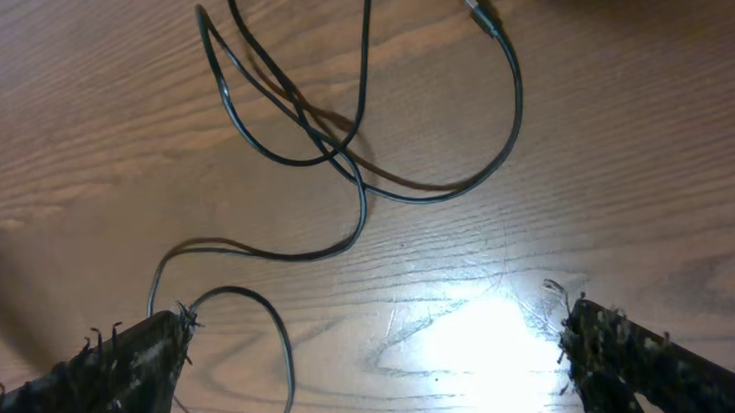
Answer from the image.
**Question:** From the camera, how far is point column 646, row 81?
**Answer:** 22.8 centimeters

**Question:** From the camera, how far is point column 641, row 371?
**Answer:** 6.9 centimeters

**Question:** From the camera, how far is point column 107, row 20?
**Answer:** 34.9 centimeters

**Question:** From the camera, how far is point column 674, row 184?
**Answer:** 23.3 centimeters

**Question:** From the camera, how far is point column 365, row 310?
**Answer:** 31.8 centimeters

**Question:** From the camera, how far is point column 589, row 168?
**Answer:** 24.6 centimeters

